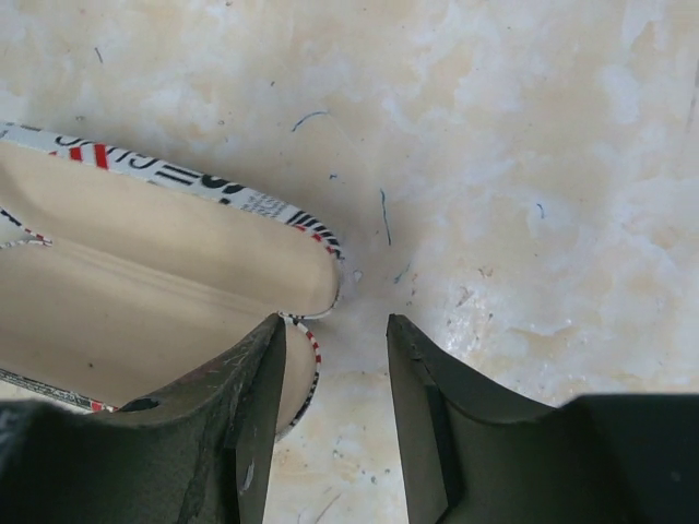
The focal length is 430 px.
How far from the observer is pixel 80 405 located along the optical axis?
0.151 metres

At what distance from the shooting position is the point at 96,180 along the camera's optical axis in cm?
17.1

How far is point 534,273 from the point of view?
18.3 cm

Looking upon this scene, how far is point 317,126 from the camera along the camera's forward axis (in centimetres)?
18.9

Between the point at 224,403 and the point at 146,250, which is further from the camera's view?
the point at 146,250

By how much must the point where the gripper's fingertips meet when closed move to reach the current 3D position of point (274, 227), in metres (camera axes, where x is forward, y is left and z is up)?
(0.005, 0.023, 0.034)

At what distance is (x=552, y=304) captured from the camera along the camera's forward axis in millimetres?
183

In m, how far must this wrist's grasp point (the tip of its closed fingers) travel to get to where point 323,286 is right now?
0.026

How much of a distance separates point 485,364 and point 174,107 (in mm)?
181

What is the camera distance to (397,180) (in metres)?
0.187

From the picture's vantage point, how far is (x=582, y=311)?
182mm

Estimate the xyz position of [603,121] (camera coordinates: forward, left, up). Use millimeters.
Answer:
(177, -106, 60)

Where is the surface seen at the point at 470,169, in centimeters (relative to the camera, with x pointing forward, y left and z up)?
(18.4, -5.2, 4.1)

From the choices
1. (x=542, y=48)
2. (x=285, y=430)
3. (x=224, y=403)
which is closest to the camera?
(x=224, y=403)

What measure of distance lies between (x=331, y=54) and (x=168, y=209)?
9.7cm

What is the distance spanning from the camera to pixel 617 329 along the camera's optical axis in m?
0.182

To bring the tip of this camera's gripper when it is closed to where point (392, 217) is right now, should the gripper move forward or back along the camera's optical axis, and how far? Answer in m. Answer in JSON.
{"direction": "forward", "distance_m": 0.039}

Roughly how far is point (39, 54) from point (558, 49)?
0.768 feet

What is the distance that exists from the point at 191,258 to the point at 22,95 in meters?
0.116

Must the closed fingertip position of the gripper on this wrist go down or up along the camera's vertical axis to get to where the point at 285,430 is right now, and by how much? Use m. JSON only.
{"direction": "down", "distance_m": 0.039}

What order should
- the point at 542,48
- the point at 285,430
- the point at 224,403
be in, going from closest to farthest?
the point at 224,403 → the point at 285,430 → the point at 542,48

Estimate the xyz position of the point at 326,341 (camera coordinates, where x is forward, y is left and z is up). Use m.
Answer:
(0.194, 0.011, -0.034)

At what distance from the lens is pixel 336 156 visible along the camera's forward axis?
18.8 cm

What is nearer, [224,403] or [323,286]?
[224,403]

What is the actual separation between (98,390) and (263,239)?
0.081 meters
